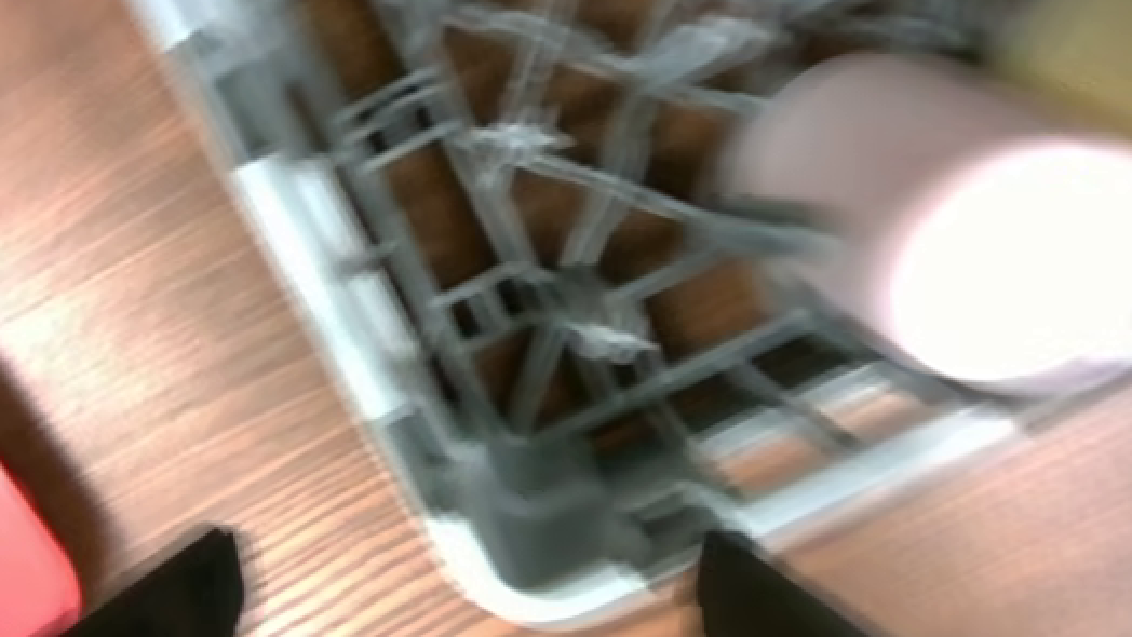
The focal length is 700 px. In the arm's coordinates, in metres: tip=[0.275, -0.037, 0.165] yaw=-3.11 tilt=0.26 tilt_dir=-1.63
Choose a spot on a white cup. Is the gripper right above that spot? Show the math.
White cup: at (973, 221)
Where the gripper would land: (459, 317)
Gap right in the image ~ 0.102 m
Gap up in the image ~ 0.044 m
Image right, in the arm's axes = (cos(yaw), sin(yaw)) = (cos(-3.11), sin(-3.11)) = (-1.000, -0.032)
Image up, in the arm's axes = (-sin(yaw), cos(yaw)) = (0.032, -1.000)
Move = gap right * image right + gap up * image up = 0.102 * (-1.000, -0.032) + 0.044 * (0.032, -1.000) = (-0.101, -0.047) m
Target = tip + move = (0.275, -0.037) + (-0.101, -0.047) = (0.174, -0.084) m
Distance to move = sqrt((-0.101)**2 + (-0.047)**2) = 0.111 m
Lined up (within 0.02 m)? 0.111 >= 0.02, so no
